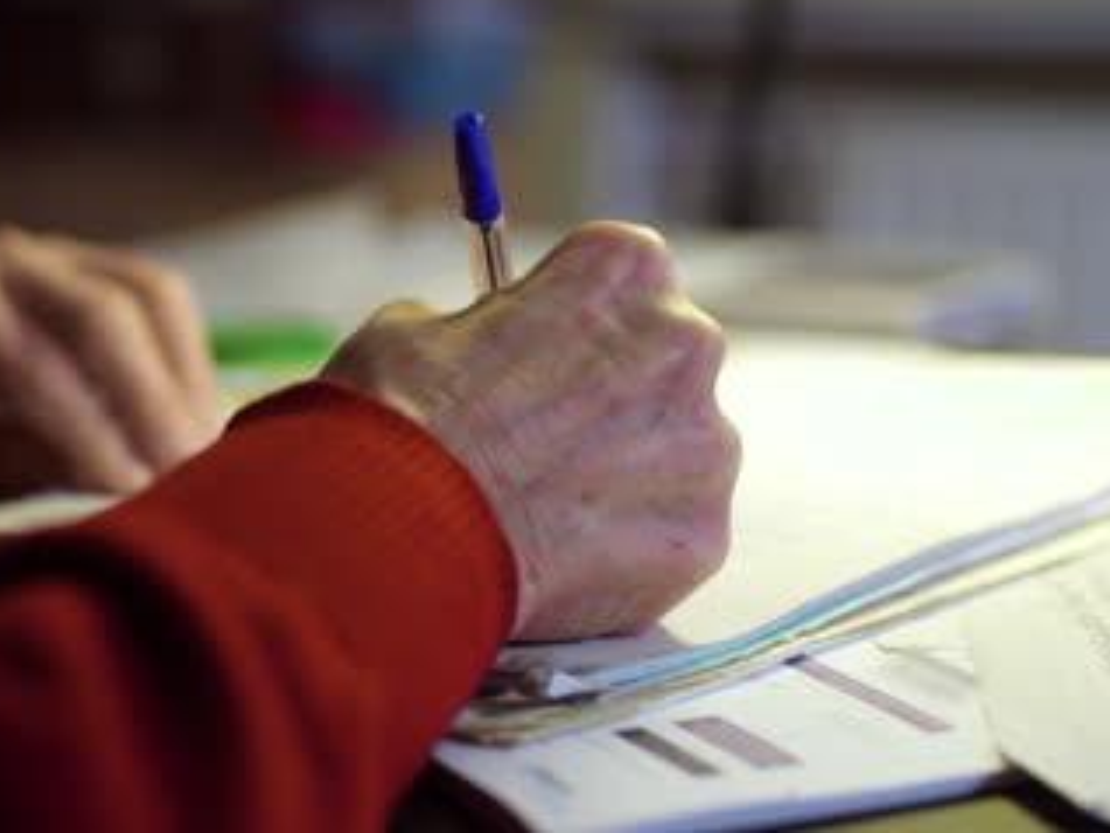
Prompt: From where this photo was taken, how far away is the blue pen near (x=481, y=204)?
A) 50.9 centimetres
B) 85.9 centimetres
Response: B) 85.9 centimetres

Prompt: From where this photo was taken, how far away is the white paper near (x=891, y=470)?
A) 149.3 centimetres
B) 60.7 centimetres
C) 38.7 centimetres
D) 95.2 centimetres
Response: D) 95.2 centimetres

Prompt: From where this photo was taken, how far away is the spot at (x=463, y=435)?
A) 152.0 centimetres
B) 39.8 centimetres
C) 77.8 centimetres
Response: C) 77.8 centimetres

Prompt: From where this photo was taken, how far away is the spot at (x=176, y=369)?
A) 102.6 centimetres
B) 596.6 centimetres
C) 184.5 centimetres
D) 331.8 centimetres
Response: A) 102.6 centimetres

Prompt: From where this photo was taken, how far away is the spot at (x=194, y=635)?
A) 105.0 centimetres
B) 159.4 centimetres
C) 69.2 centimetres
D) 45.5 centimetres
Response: C) 69.2 centimetres

